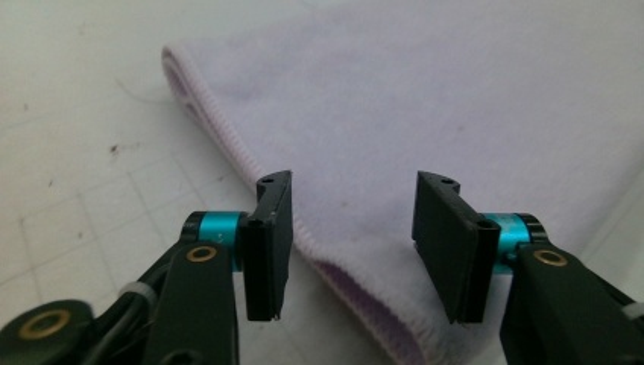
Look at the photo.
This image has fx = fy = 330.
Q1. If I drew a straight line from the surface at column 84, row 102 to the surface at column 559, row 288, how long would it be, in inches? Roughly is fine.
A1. 8 in

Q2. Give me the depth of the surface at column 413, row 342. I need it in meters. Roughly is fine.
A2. 0.08 m

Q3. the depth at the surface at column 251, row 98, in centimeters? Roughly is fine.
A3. 17 cm

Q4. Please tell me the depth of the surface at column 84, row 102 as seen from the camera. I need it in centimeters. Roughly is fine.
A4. 17 cm

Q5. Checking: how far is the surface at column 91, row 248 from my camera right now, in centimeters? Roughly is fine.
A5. 12 cm

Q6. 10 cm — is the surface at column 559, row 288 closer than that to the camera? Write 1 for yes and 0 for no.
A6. 1

